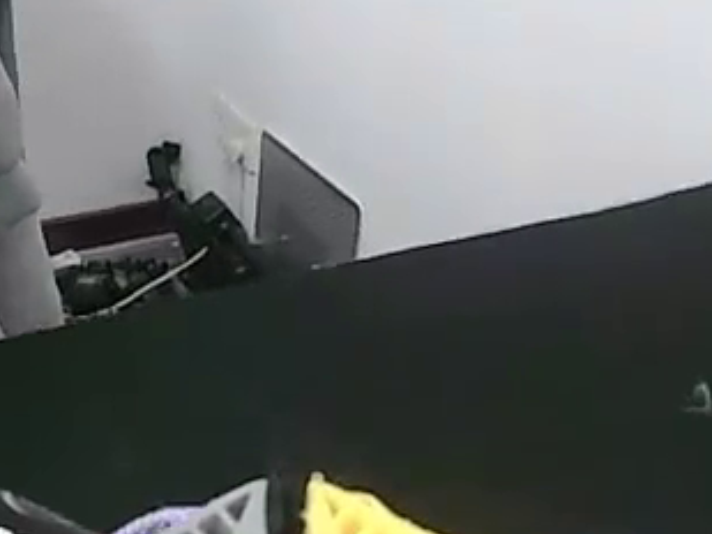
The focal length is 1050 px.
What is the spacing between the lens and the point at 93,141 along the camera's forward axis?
1.68m

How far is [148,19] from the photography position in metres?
1.57

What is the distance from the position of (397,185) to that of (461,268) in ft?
2.38

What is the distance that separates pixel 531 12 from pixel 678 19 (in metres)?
0.16

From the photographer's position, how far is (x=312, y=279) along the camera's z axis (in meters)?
0.48

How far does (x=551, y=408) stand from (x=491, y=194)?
0.66 metres

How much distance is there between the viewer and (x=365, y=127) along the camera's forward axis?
1234 mm

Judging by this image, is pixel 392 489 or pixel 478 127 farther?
pixel 478 127

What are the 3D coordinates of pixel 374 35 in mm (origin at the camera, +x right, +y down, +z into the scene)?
(21, -258, 1158)

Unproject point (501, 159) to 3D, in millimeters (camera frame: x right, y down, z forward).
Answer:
(145, -107, 1040)

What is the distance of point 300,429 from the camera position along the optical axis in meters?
0.41

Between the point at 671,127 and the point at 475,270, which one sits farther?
the point at 671,127

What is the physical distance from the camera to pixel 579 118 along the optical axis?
0.93 metres

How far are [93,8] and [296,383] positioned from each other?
125.2cm

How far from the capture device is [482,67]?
1.02m

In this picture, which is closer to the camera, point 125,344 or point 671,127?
point 125,344

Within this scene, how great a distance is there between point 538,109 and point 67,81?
89.6 cm

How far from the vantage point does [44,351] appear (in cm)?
43.4

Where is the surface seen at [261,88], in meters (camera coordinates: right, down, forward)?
(-0.131, -0.248, 1.442)

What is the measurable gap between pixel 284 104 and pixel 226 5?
0.590ft

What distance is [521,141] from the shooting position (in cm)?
100.7
